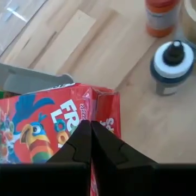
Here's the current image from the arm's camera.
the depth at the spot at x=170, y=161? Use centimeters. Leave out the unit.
22.4
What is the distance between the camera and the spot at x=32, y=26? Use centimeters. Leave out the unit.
31.2
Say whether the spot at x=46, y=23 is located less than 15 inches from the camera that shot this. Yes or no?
yes
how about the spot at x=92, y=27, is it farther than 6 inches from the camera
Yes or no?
yes
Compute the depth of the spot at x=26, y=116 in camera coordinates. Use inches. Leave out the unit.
5.3
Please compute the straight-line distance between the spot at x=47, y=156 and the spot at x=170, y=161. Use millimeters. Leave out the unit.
162
